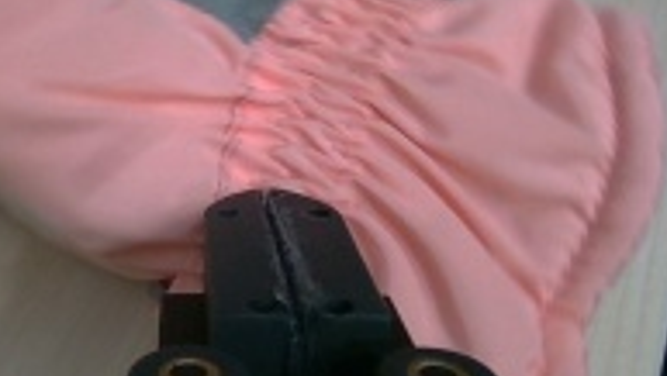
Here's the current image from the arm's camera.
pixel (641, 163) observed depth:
14 centimetres
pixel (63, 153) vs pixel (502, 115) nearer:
Pixel (63, 153)
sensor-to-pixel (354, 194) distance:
12 centimetres
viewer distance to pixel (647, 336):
18 centimetres
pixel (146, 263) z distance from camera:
12 centimetres
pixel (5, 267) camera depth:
12 centimetres
